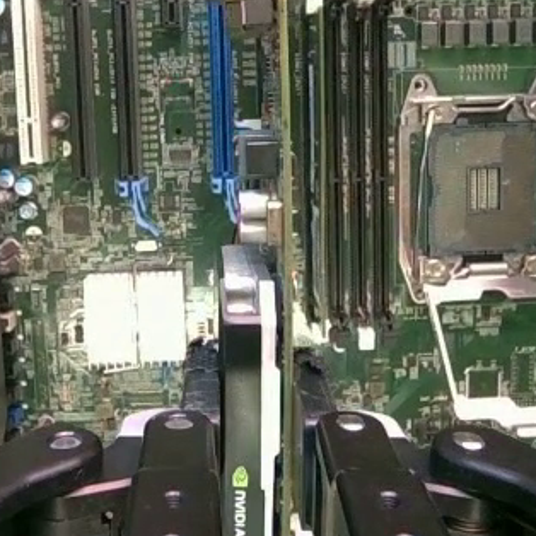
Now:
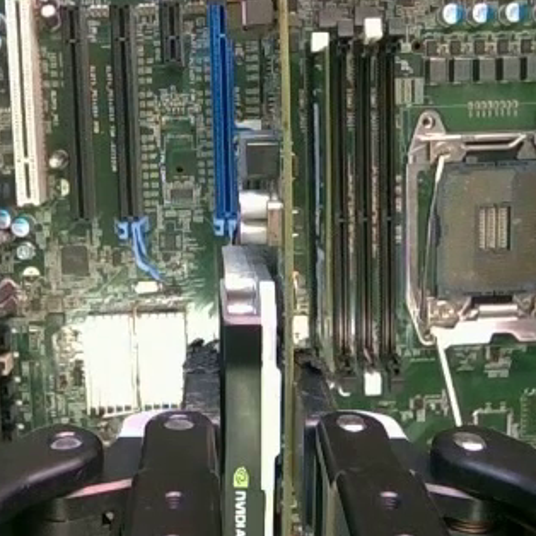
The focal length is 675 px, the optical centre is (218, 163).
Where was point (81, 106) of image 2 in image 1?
[82, 69]
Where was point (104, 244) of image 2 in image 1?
[105, 204]
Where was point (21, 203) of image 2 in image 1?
[24, 163]
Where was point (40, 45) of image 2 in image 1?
[42, 9]
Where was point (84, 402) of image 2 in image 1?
[85, 358]
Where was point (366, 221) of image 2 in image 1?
[359, 181]
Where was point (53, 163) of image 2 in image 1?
[56, 124]
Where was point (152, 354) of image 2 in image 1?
[152, 311]
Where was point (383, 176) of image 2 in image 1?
[376, 138]
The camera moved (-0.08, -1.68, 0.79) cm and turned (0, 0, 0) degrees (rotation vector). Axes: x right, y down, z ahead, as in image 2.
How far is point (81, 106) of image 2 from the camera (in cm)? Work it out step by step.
Same point in image 1: (82, 69)
Lens distortion: small
Without the rotation = (82, 69) rotated by (0, 0, 0) degrees = (82, 69)
Disparity in y = 69 - 106 = -37 px
Pixels from centre = 69 - 163 = -94 px
Depth = (focal length × move down - pixels from centre × move ahead) / disparity = (675 × (-1.68) - (-94) × 0.79) / (-37) = (-1134 - (-74.26)) / (-37) = -1059.74 / (-37) = 28.6 cm
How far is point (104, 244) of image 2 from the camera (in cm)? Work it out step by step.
Same point in image 1: (105, 204)
Lens distortion: small
Without the rotation = (105, 204) rotated by (0, 0, 0) degrees = (105, 204)
Disparity in y = 204 - 244 = -40 px
Pixels from centre = 204 - 163 = 41 px
Depth = (focal length × move down - pixels from centre × move ahead) / disparity = (675 × (-1.68) - 41 × 0.79) / (-40) = (-1134 - 32.39) / (-40) = -1166.39 / (-40) = 29.2 cm
